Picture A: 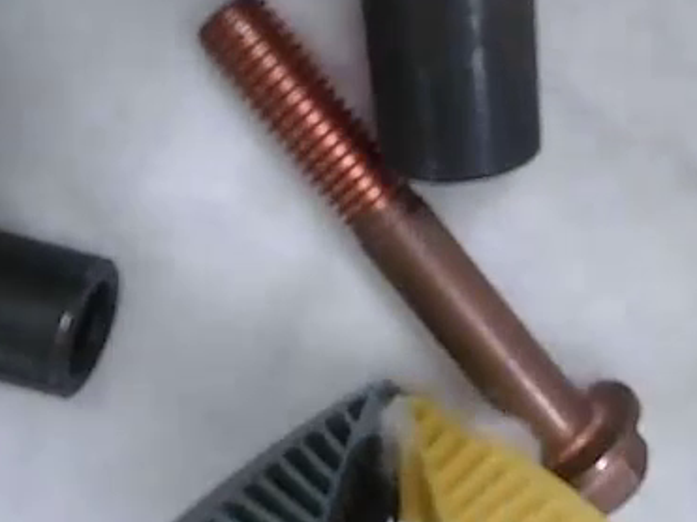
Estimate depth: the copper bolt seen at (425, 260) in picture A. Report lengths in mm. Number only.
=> 108
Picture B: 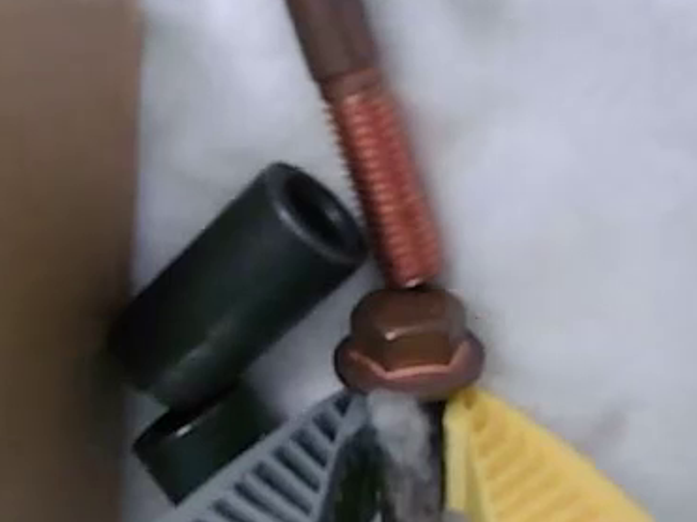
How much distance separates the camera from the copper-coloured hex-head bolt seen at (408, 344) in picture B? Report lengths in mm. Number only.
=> 113
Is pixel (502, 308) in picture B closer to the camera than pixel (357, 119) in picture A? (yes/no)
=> No.
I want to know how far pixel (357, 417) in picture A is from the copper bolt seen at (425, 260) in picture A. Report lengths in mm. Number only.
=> 26
